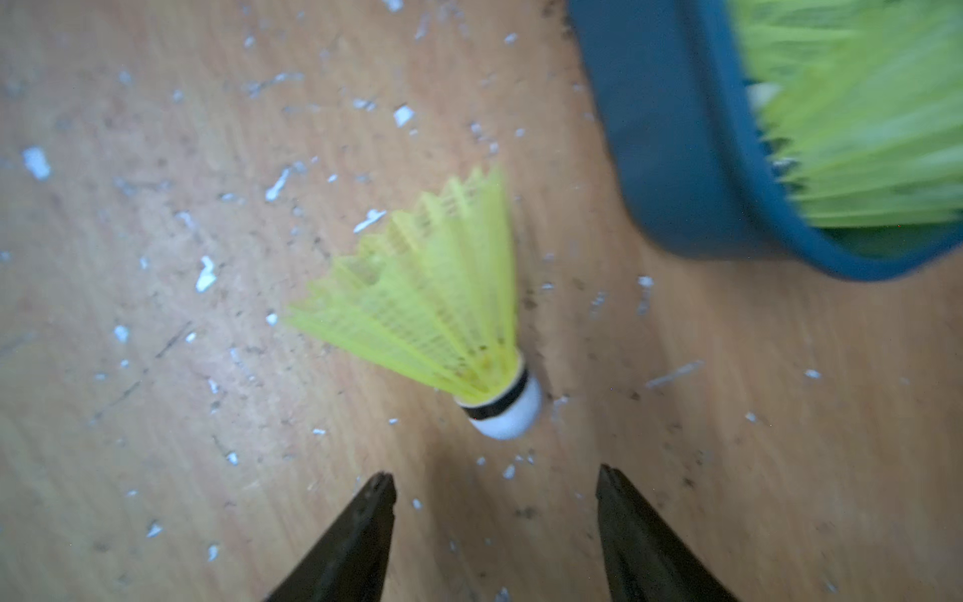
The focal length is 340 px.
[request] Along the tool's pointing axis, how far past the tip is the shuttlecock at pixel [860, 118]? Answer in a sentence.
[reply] Along the gripper's pointing direction, the shuttlecock at pixel [860, 118] lies ahead of the fingertips by 4.5 cm.
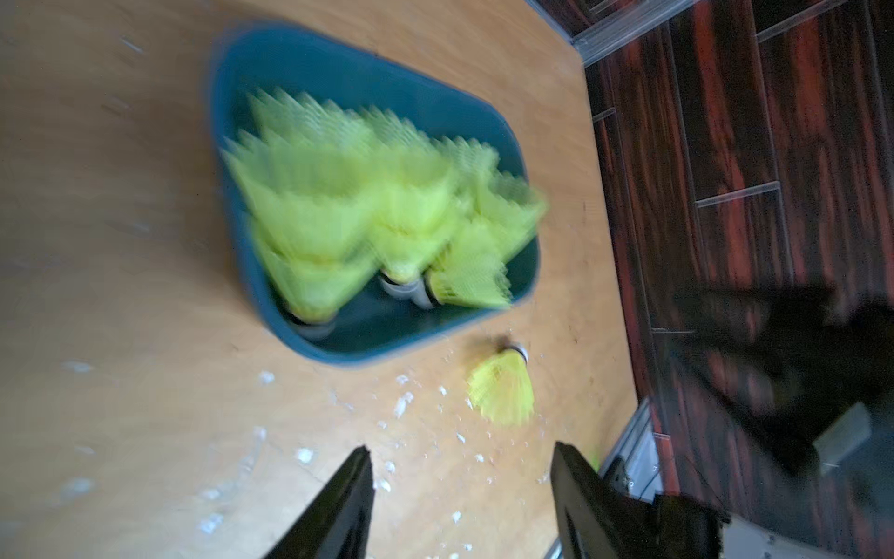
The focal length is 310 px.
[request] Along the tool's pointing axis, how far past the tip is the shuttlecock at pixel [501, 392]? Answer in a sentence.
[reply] Along the gripper's pointing direction, the shuttlecock at pixel [501, 392] lies ahead of the fingertips by 17.2 cm.
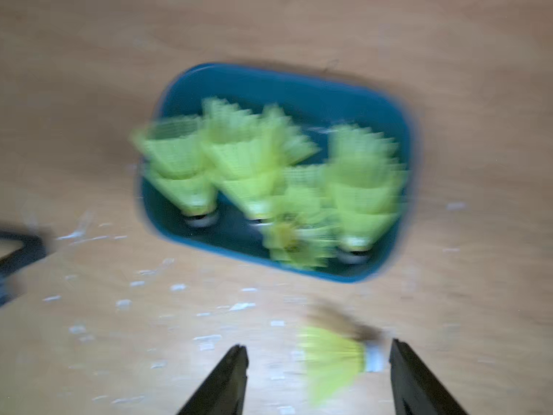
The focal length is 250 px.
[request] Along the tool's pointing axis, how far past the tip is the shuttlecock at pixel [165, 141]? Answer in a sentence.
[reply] Along the gripper's pointing direction, the shuttlecock at pixel [165, 141] lies ahead of the fingertips by 15.2 cm.
